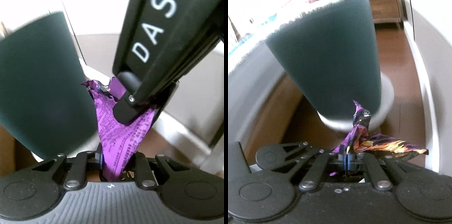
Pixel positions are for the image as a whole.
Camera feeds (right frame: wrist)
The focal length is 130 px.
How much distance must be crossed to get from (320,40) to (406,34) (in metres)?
0.976

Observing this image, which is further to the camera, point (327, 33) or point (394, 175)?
point (327, 33)

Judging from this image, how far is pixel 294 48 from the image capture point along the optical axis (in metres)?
0.234

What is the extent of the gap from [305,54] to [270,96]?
0.268 metres

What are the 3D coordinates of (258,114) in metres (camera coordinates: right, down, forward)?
(-0.284, 0.008, 0.388)

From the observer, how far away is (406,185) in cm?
4.9

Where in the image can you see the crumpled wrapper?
(359, 131)

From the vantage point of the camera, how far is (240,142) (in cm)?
32.0

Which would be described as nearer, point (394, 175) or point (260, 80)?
point (394, 175)

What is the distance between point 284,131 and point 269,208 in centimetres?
47.7

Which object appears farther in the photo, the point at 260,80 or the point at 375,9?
the point at 375,9

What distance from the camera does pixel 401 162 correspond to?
7.8cm

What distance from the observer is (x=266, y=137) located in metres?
0.396

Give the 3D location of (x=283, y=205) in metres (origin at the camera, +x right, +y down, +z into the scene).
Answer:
(-0.024, 0.037, 0.038)

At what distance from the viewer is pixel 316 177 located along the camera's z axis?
0.062 m

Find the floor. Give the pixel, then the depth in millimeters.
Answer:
(394, 69), 675 millimeters

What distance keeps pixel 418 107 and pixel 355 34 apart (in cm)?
44.9

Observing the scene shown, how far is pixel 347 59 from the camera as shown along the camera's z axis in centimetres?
25.9

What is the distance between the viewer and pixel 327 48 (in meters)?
0.236
